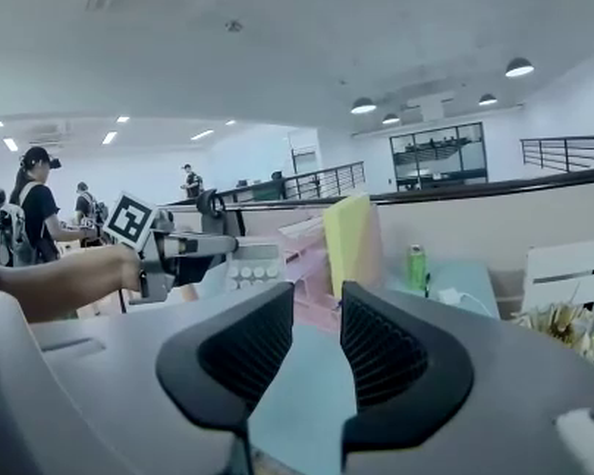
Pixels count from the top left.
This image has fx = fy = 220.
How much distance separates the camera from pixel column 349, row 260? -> Its depth is about 607 millimetres.
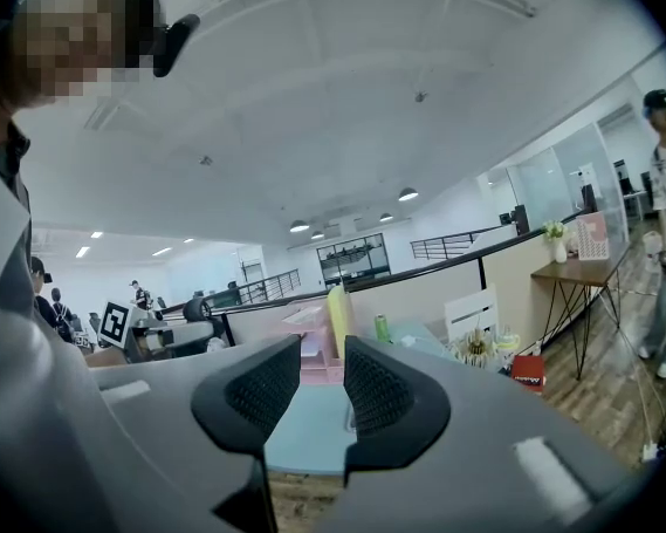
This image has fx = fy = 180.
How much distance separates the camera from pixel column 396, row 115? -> Its depth is about 2657 millimetres.
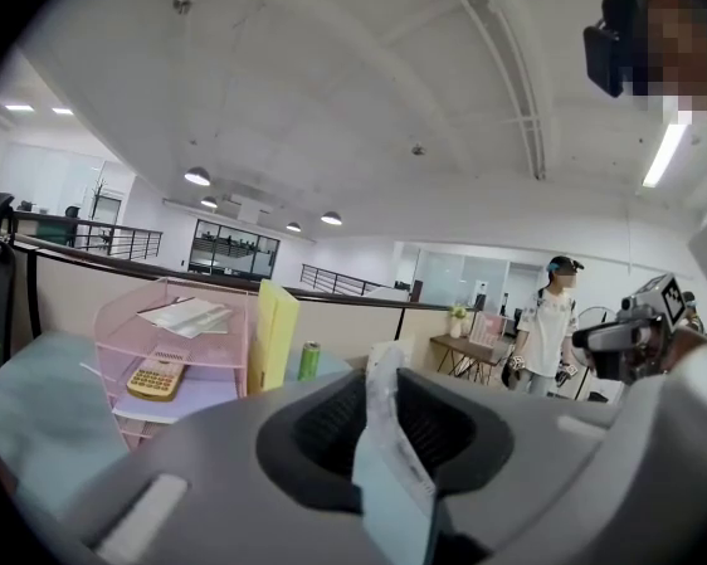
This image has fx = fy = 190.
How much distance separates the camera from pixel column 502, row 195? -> Its depth is about 2638 millimetres.
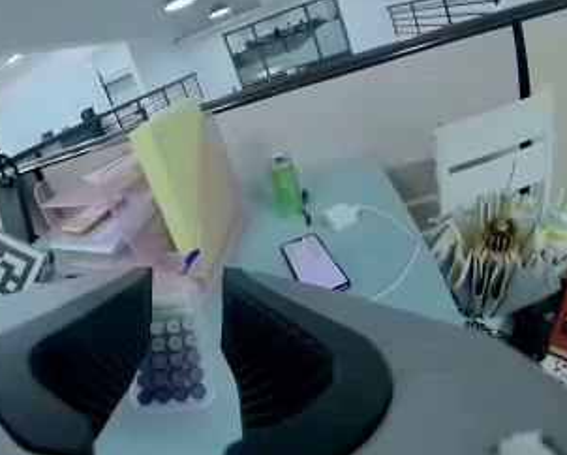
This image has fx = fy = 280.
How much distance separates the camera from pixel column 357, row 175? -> Its depth is about 776 millimetres.
